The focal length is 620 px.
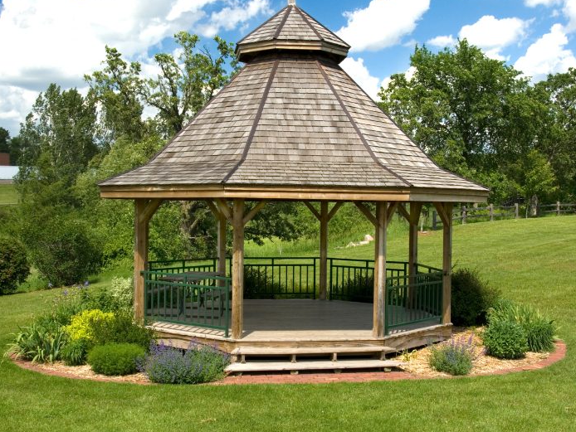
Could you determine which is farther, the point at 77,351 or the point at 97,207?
the point at 97,207

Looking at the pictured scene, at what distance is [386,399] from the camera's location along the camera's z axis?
8985 mm

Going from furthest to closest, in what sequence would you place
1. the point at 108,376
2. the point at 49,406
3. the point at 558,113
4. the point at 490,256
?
the point at 558,113
the point at 490,256
the point at 108,376
the point at 49,406

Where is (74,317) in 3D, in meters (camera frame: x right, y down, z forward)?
(-4.03, 1.93, 11.79)

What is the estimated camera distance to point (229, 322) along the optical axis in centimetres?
1215

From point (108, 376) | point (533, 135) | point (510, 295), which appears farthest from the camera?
point (533, 135)

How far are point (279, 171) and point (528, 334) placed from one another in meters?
5.78

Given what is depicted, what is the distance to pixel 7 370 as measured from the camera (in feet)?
35.2

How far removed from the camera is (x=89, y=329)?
37.5 ft

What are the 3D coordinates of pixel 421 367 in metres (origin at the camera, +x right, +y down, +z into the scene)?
(2.36, 2.69, 11.06)

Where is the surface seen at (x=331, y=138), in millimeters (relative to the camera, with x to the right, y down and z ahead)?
(844, -1495, 12076)

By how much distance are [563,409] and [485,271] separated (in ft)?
46.2

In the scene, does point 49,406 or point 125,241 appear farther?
point 125,241

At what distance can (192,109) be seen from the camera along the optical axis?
26050 mm

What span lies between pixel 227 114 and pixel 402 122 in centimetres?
2803

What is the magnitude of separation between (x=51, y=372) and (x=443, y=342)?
704cm

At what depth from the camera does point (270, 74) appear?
521 inches

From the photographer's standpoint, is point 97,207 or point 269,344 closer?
point 269,344

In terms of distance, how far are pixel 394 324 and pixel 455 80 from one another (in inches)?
1375

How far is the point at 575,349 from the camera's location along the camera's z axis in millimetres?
12171

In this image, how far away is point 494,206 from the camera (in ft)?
145

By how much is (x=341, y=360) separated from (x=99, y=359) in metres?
4.22

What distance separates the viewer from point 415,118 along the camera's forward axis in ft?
129
